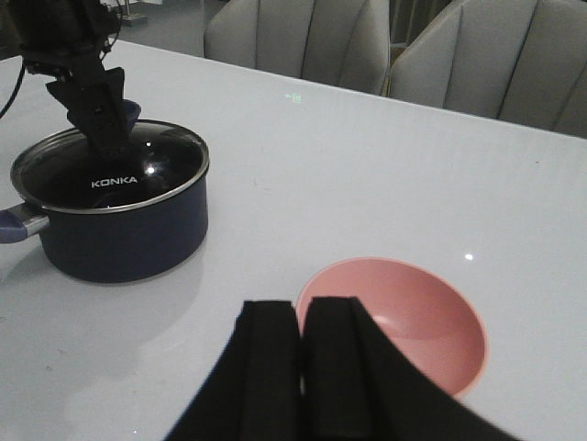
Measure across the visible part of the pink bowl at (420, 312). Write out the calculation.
Actual size ≈ 13.2 cm
Edges: (312, 278), (485, 353)
Apparent size = √((485 - 312)² + (353 - 278)²) = 189 px
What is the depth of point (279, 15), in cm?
116.6
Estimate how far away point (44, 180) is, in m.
0.386
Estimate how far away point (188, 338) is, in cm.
37.0
